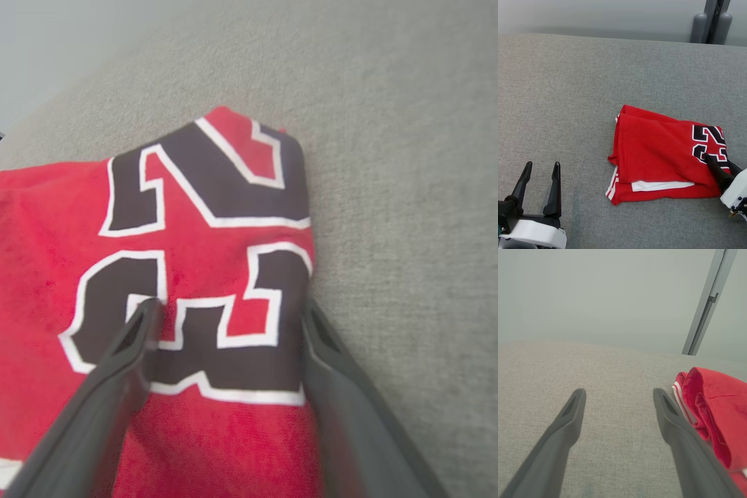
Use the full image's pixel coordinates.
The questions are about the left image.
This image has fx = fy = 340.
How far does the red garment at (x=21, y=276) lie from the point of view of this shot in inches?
5.0 inches

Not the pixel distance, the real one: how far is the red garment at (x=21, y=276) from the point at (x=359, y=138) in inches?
5.3 inches

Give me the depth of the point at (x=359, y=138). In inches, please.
4.6 inches

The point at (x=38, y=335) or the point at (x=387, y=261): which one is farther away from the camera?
the point at (x=38, y=335)

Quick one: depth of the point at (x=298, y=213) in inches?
4.1 inches

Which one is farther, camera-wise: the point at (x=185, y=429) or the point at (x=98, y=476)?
the point at (x=185, y=429)

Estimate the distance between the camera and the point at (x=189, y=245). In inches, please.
4.1 inches

